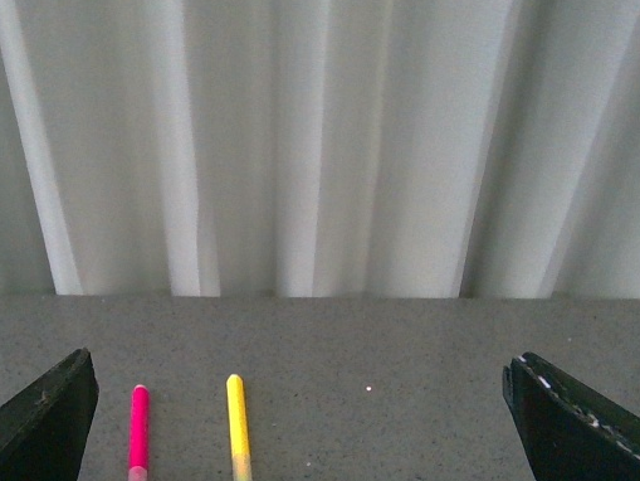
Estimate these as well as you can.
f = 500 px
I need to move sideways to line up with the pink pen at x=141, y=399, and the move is 11.4 cm to the left.
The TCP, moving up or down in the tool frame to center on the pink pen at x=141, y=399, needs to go 28.8 cm down.
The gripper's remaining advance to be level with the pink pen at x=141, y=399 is 26.6 cm.
